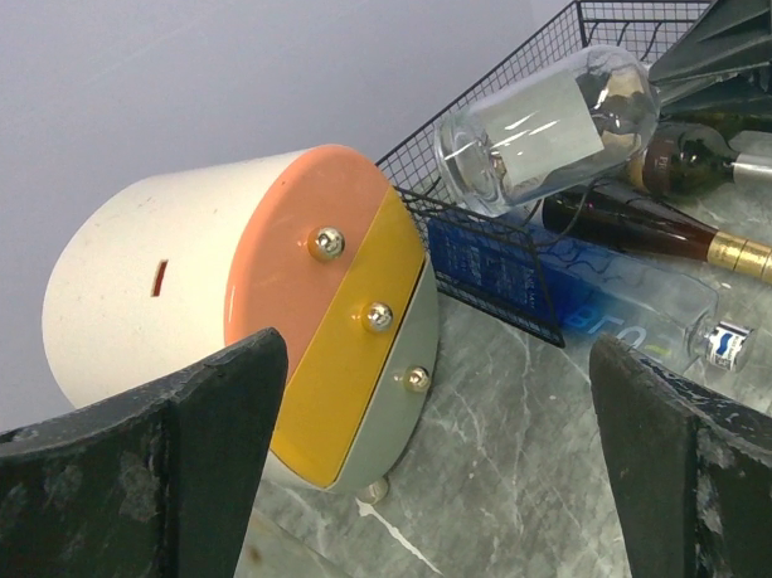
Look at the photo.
Query: If the items were listed from top to bottom as they appear in the image, would the small silver cap at (732, 338) come before the wine bottle at (688, 163)?
Result: no
Query: Which side of centre would the wine bottle at (688, 163) appear on in a copy of this photo wrongly mirrored left-to-right twice, left or right?
Result: right
